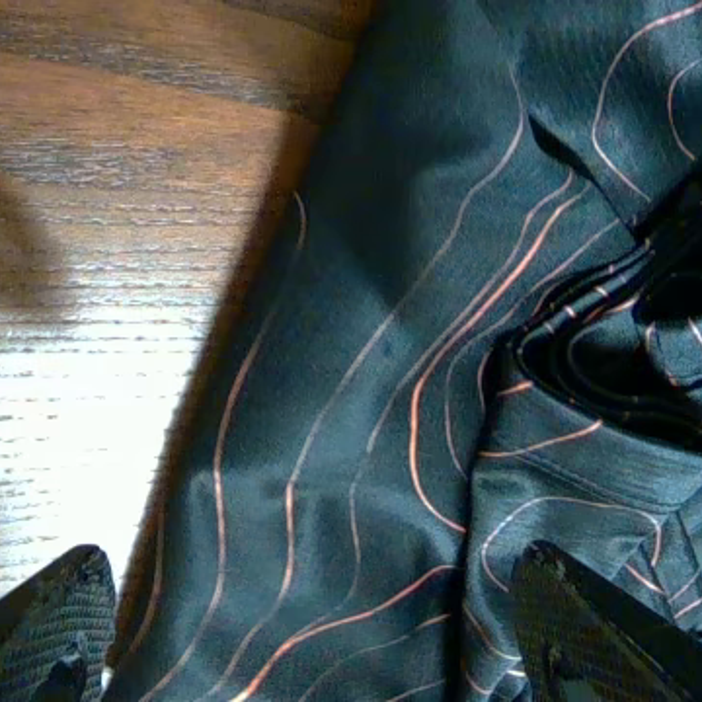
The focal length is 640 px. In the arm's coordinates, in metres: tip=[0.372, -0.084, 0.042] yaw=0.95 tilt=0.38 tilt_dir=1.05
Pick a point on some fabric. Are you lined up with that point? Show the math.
Fabric: at (580, 350)
Going straight down, the gripper lands at: (227, 421)
Offset right in the image ≈ 0.087 m
Offset up in the image ≈ 0.008 m
Image right, in the arm's axes = (cos(yaw), sin(yaw)) = (cos(0.95), sin(0.95)) = (0.582, 0.813)
Image up, in the arm's axes = (-sin(yaw), cos(yaw)) = (-0.813, 0.582)
Move = offset right × image right + offset up × image up = 0.087 × (0.582, 0.813) + 0.008 × (-0.813, 0.582) = (0.044, 0.075) m
New position = tip + move = (0.372, -0.084) + (0.044, 0.075) = (0.416, -0.009) m
Distance to move = √(0.044² + 0.075²) = 0.087 m
Lined up (within 0.02 m)? 0.087 ≥ 0.02, so no
